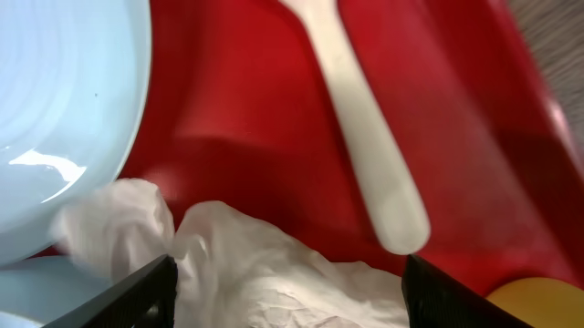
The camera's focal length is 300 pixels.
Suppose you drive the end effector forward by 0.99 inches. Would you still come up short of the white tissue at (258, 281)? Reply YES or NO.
NO
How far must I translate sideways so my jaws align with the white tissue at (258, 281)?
0.5 inches left
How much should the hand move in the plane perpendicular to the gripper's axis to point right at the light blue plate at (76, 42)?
3.1 inches left; 2.6 inches up
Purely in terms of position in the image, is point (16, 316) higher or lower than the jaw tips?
lower
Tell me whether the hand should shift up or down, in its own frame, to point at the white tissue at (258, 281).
down
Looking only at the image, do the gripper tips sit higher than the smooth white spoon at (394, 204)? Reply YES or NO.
NO
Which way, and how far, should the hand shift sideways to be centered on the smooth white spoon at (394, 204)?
1.6 inches right
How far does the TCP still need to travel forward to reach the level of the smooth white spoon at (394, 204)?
1.1 inches
